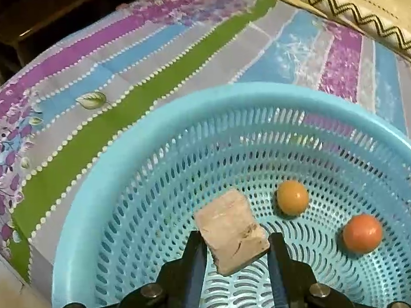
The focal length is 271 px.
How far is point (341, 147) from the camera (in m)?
0.28
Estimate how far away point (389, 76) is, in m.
0.54
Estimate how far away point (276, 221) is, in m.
0.28
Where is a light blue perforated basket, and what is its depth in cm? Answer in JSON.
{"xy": [135, 160], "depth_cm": 16.8}
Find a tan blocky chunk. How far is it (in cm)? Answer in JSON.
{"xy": [232, 237], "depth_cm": 11.1}
